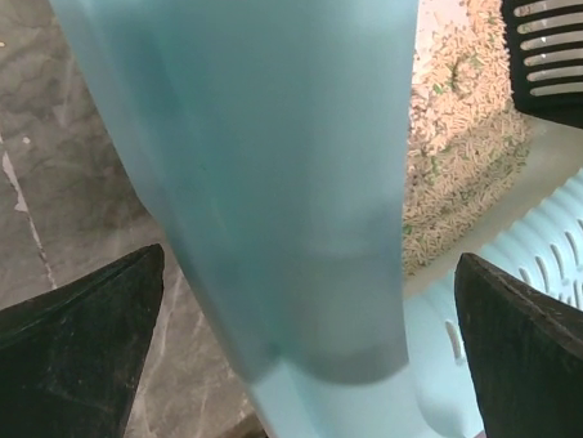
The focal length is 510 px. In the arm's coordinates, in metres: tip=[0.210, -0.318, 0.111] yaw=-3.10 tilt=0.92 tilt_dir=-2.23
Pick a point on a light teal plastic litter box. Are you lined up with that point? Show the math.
Light teal plastic litter box: at (357, 378)
Spot straight below the gripper: (307, 260)
Gap right in the picture ≈ 0.005 m
Gap up in the picture ≈ -0.032 m
Picture right, in the arm's axes = (cos(yaw), sin(yaw)) = (cos(-3.10), sin(-3.10)) = (-0.999, -0.042)
Picture up, in the arm's axes = (-sin(yaw), cos(yaw)) = (0.042, -0.999)
Move = gap right × picture right + gap up × picture up = 0.005 × (-0.999, -0.042) + (-0.032) × (0.042, -0.999) = (-0.006, 0.032) m
Target = tip + move = (0.210, -0.318) + (-0.006, 0.032) = (0.204, -0.286) m
Distance to move = √((-0.006)² + 0.032²) = 0.033 m
Lined up (within 0.02 m)? 0.033 ≥ 0.02, so no
